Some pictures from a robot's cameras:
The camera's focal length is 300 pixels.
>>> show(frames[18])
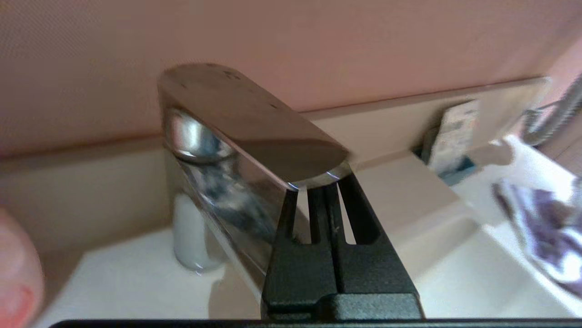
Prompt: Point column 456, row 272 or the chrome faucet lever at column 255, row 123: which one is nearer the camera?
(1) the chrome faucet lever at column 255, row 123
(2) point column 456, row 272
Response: 1

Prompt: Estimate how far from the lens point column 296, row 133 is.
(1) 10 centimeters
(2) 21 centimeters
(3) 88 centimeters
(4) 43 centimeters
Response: 1

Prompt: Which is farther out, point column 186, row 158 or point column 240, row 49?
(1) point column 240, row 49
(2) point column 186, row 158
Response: 1

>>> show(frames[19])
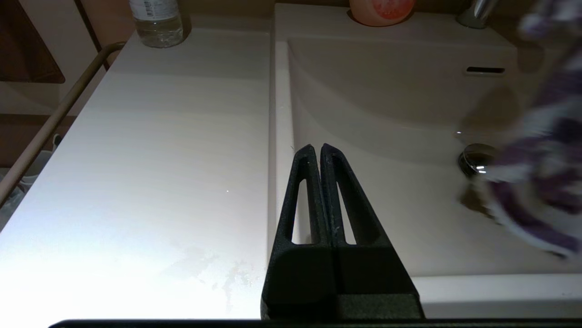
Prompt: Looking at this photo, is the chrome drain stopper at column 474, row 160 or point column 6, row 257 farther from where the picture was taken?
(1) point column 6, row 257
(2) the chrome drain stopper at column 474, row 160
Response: 2

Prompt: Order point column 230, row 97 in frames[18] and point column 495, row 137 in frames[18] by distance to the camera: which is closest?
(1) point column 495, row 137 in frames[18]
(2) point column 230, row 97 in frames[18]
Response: 2

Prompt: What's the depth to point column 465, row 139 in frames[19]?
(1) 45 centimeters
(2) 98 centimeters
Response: 1

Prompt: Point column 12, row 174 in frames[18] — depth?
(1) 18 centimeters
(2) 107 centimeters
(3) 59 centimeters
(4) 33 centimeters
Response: 1

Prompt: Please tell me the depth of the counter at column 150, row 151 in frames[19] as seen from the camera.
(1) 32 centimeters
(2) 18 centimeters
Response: 1

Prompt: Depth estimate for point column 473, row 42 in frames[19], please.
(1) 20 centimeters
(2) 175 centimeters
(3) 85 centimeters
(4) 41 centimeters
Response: 4

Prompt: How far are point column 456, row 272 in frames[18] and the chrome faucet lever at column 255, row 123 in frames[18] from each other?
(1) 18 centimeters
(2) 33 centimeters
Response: 2

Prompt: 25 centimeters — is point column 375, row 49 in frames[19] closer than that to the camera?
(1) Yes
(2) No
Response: 2

